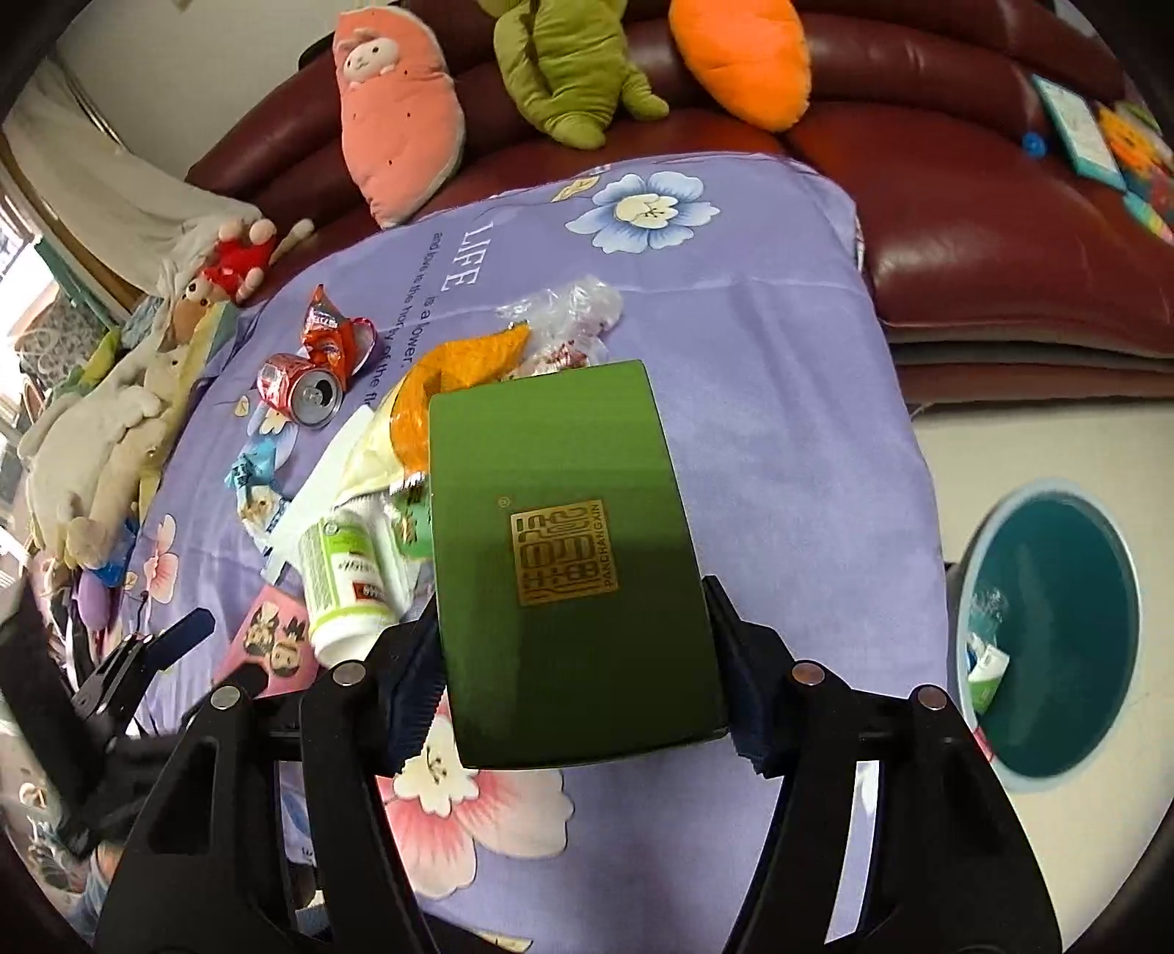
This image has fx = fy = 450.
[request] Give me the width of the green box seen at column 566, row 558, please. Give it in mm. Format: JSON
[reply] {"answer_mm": 59}
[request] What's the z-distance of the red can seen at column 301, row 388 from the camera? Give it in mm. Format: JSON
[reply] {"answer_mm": 328}
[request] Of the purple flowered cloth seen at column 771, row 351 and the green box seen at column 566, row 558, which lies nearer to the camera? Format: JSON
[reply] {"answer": "green box"}
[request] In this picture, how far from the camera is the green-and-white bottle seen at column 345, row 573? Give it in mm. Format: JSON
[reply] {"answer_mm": 223}
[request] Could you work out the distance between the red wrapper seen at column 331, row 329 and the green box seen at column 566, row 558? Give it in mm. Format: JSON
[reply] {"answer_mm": 334}
